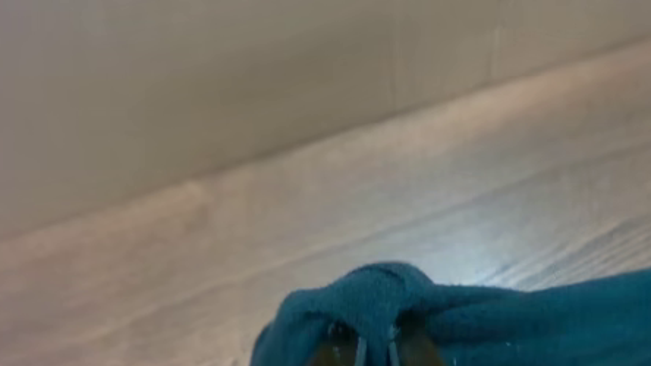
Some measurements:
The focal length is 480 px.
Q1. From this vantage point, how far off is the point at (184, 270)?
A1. 62.1 cm.

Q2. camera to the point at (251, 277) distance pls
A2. 59.9 cm.

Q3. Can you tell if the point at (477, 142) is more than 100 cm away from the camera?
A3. No.

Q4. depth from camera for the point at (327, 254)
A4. 59.7 cm.

